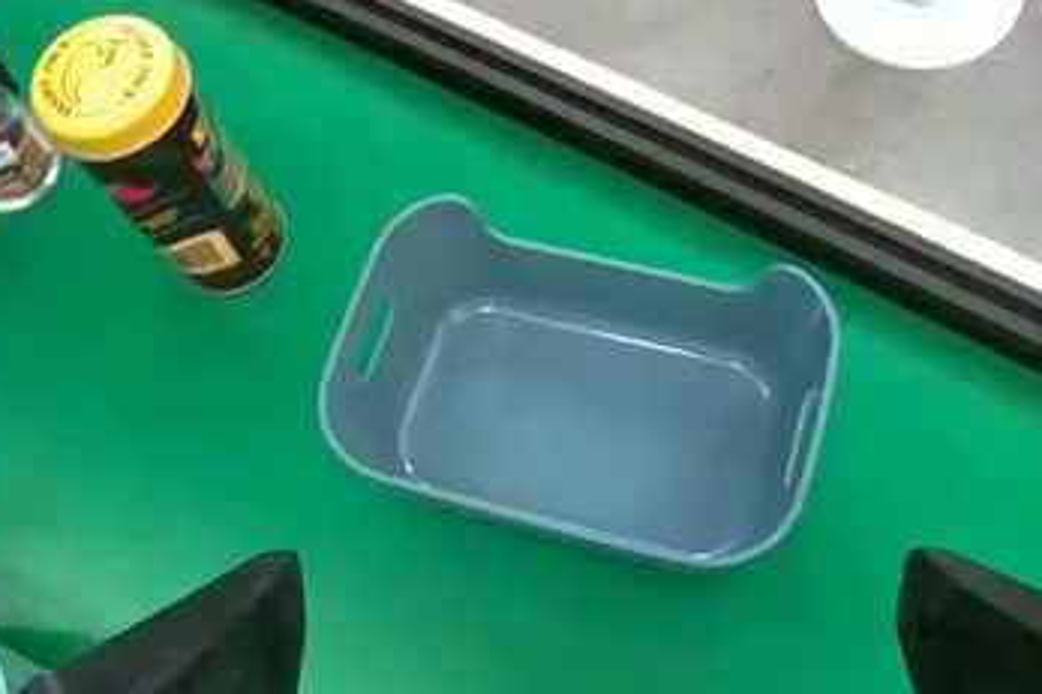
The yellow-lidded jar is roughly four centimetres across.
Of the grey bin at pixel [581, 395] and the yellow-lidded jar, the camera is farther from the grey bin.
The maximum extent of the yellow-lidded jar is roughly eleven centimetres.
